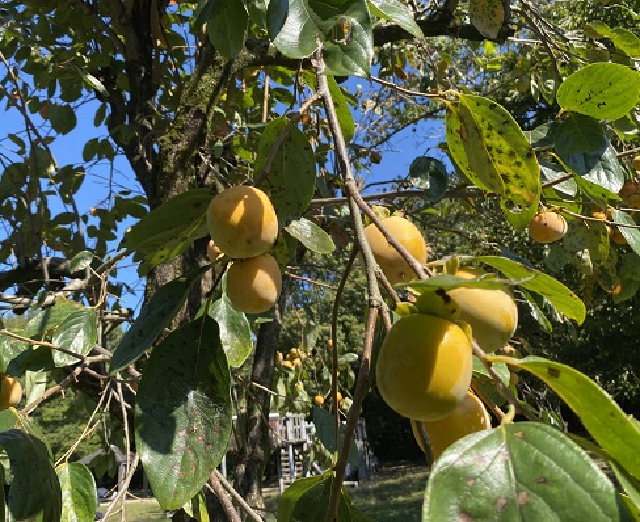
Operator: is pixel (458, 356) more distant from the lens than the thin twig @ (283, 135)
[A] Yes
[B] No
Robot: B
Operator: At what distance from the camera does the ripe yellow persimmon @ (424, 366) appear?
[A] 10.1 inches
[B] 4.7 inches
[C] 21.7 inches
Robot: C
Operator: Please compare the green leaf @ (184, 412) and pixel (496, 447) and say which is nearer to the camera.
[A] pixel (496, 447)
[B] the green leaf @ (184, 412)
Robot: A
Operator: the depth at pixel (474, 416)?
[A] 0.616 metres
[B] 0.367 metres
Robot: A
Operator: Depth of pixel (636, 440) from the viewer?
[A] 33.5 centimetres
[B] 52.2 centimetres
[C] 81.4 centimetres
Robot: B
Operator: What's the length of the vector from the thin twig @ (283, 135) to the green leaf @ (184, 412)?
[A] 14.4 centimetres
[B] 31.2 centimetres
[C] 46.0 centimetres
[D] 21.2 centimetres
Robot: D
